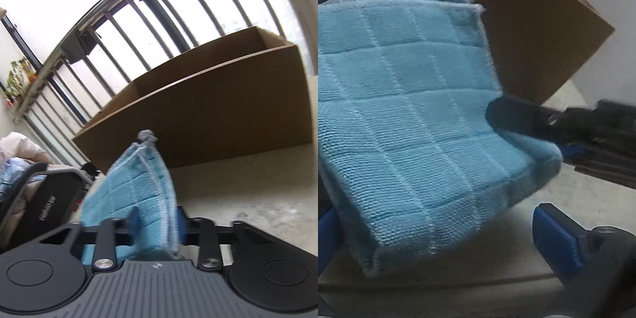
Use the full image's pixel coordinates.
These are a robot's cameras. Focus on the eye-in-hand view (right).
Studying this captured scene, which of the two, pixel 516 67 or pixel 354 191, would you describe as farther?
pixel 516 67

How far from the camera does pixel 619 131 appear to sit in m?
0.17

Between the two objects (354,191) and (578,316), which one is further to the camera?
(354,191)

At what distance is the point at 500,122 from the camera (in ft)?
0.64

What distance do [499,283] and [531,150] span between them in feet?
0.26

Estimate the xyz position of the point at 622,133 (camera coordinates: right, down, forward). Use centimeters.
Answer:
(6.4, -1.0, 16.9)

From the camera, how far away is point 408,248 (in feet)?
0.46

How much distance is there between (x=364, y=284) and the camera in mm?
167

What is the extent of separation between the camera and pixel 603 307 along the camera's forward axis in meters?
0.07

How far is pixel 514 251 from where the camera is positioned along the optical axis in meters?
0.25

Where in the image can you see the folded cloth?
[395,110]

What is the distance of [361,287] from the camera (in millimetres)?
166

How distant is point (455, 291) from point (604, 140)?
0.10 meters

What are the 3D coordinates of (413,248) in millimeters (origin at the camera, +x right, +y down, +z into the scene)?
(-22, 32, 142)

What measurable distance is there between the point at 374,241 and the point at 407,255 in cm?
1.4

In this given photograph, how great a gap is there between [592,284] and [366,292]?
11.6 centimetres

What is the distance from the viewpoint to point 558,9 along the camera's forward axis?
13.19 inches
